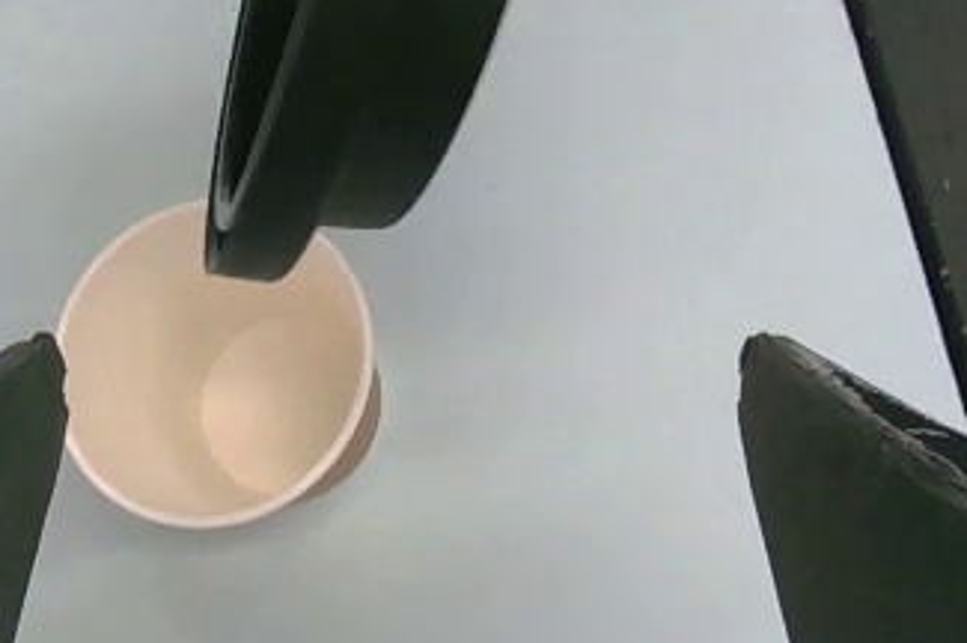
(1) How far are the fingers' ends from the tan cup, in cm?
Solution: 25.8 centimeters
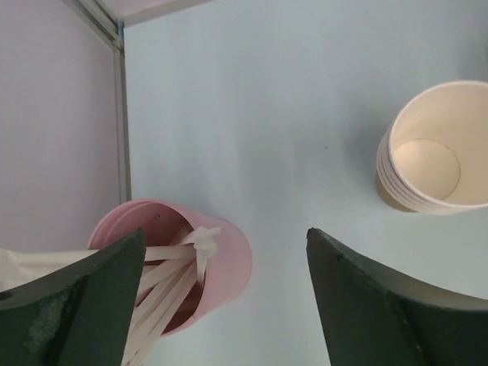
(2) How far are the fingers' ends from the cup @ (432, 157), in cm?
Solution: 24.4 centimeters
